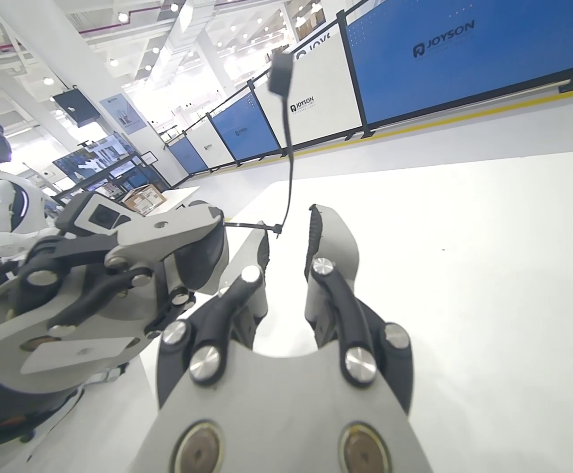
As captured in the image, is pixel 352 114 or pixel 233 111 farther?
pixel 233 111

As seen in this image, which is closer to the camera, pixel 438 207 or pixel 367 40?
pixel 438 207

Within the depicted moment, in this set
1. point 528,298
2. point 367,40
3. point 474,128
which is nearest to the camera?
point 528,298

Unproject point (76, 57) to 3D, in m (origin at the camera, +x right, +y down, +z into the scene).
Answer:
(-3.749, -3.012, 3.431)

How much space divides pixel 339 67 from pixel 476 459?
2.676 metres

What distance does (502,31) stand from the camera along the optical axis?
1.407 m

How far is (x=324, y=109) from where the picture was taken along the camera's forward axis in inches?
95.43

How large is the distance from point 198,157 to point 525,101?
4773 mm

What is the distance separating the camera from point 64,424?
4.141 ft

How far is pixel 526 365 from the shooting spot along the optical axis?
0.165m

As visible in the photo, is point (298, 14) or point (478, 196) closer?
point (478, 196)

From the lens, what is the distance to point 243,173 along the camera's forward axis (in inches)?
130.32

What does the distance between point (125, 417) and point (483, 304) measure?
5.914 ft

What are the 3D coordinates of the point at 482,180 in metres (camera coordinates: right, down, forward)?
(0.307, -0.077, 0.322)

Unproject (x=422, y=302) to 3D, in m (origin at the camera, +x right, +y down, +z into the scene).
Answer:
(0.154, 0.086, 0.235)

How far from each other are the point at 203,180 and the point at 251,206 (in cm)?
400.7

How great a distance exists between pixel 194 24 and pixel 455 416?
21.077ft

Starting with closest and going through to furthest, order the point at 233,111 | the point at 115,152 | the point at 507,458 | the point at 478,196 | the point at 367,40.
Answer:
1. the point at 507,458
2. the point at 478,196
3. the point at 367,40
4. the point at 233,111
5. the point at 115,152

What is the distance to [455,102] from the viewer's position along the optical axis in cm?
181.1

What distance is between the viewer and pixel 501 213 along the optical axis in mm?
268

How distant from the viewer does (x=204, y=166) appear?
451.2 cm

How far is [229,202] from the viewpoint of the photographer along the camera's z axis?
2.632 m

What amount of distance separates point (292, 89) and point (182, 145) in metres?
3.054
